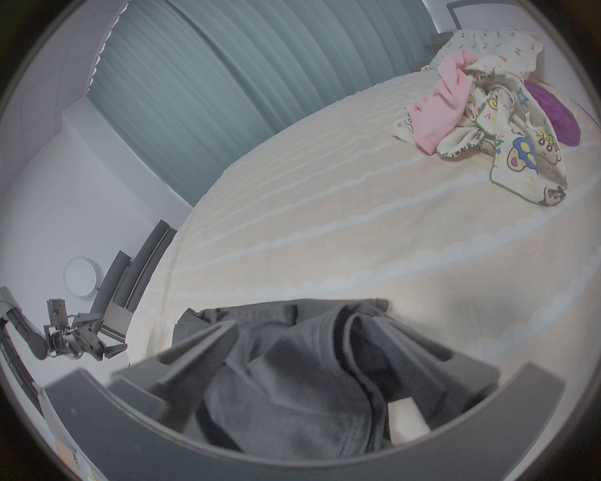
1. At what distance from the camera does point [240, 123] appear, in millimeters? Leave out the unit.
1251
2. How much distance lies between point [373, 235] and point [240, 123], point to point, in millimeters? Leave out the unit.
1657
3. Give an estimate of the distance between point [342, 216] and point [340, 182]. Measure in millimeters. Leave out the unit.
79
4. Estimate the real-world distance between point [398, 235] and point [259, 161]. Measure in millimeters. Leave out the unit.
713
